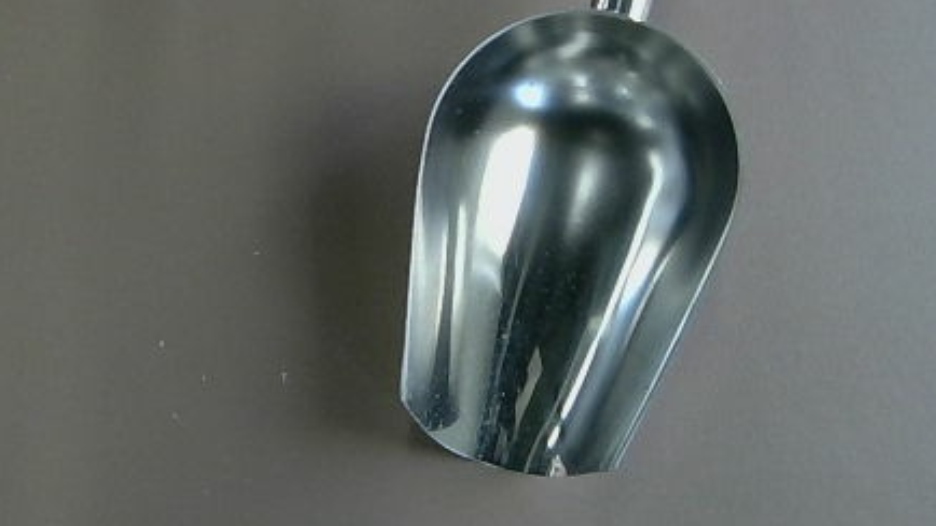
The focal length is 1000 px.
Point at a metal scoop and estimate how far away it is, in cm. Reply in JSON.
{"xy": [576, 182], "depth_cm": 32.1}
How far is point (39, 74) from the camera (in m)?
0.36
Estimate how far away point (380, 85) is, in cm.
35.6
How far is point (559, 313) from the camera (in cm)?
31.3
